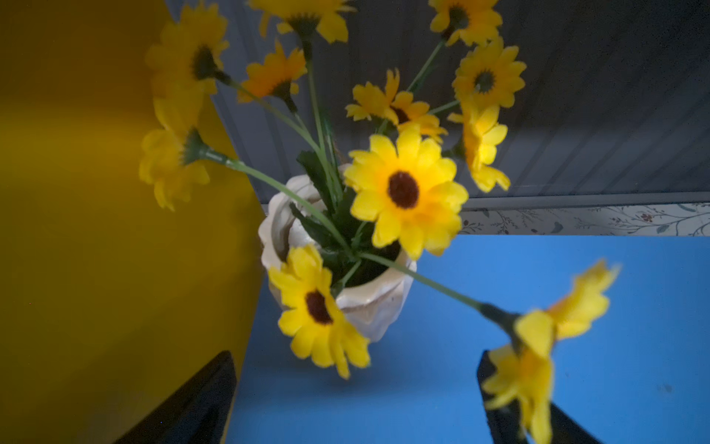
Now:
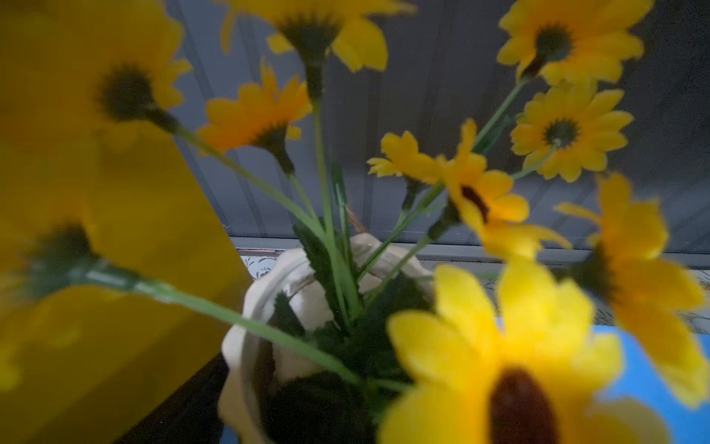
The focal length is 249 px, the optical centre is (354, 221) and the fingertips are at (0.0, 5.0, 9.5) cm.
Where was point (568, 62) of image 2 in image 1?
[468, 29]
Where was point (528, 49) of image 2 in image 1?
[445, 20]
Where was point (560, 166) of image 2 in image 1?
[486, 105]
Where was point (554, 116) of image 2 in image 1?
[479, 68]
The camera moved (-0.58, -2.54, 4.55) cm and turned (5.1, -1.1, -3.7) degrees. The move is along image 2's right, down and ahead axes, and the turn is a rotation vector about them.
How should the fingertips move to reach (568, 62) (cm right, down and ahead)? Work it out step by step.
In image 1: (468, 29)
Lens distortion: small
Corrected for the turn = (468, 29) rotated by (-5.1, 1.1, 3.7) degrees = (478, 68)
Shift in x = 478 − 568 = -90 px
Pixels from centre = 478 − 354 = 124 px
Depth = (focal length × move right − pixels from centre × move ahead) / shift = (249 × (-0.58) − 124 × 4.55) / (-90) = (-144.42 − 564.2) / (-90) = -708.62 / (-90) = 7.9 cm
Right of the camera ≈ 6.8 cm
Down from the camera ≈ -4.7 cm
From the fingertips = (right, down, depth) − fingertips = (6.8, -4.7, 7.9) − (0.0, 5.0, 9.5) = (6.8, -9.7, -1.6) cm
Between the fingers? no
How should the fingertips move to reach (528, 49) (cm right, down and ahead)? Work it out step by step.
In image 1: (445, 20)
Lens distortion: small
Corrected for the turn = (445, 20) rotated by (-5.1, 1.1, 3.7) degrees = (456, 59)
Shift in x = 456 − 528 = -72 px
Pixels from centre = 456 − 354 = 102 px
Depth = (focal length × move right − pixels from centre × move ahead) / shift = (249 × (-0.58) − 102 × 4.55) / (-72) = (-144.42 − 464.1) / (-72) = -608.52 / (-72) = 8.5 cm
Right of the camera ≈ 5.9 cm
Down from the camera ≈ -5.5 cm
From the fingertips = (right, down, depth) − fingertips = (5.9, -5.5, 8.5) − (0.0, 5.0, 9.5) = (5.9, -10.5, -1.0) cm
Between the fingers? no
